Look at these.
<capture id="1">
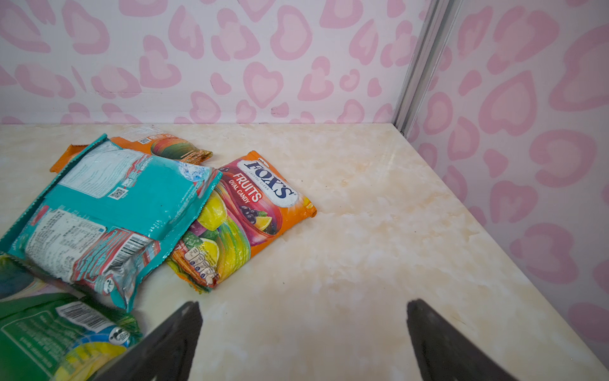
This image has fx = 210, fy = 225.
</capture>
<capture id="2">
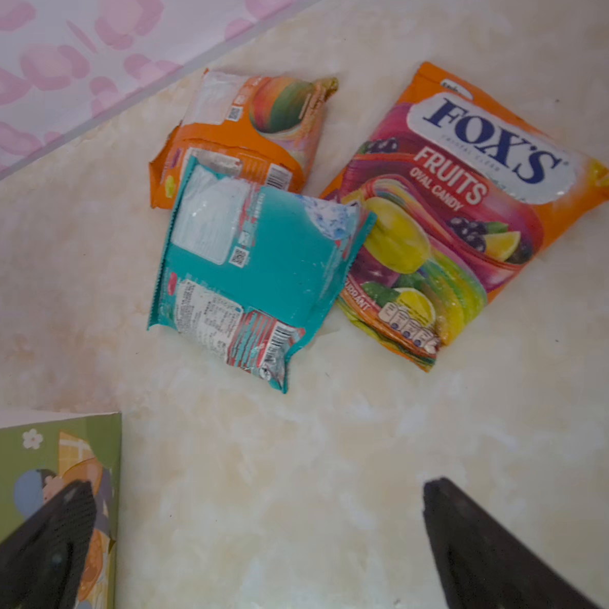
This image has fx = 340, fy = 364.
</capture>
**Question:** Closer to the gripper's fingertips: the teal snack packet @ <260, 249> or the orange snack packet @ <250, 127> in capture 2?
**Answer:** The teal snack packet

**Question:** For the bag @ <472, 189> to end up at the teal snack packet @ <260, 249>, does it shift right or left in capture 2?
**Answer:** Left

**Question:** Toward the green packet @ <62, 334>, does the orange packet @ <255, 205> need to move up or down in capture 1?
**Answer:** Down

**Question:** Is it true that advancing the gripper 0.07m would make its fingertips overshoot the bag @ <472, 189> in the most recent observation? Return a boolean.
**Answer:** False

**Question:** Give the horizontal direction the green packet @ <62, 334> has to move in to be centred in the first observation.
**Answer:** Right

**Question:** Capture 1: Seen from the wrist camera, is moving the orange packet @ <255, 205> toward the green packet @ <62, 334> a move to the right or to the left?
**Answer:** Left

